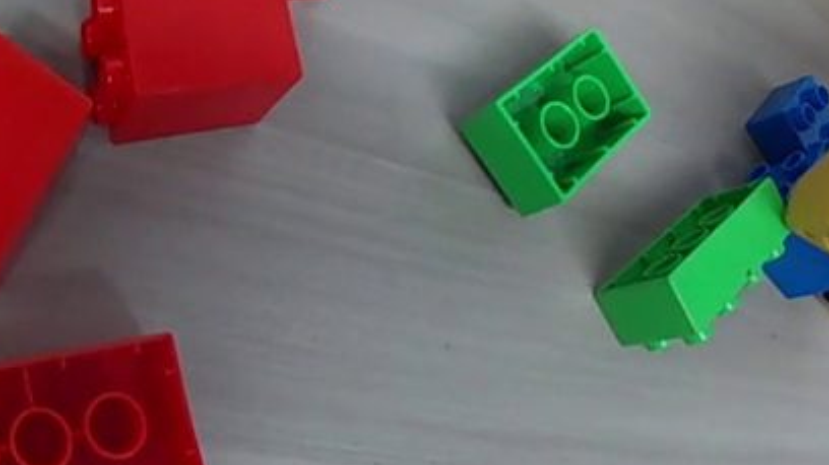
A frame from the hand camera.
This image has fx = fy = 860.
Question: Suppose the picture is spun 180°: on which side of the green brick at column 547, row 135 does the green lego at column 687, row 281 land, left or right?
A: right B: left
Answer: B

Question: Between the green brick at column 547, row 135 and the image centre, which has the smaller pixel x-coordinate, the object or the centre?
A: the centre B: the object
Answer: A

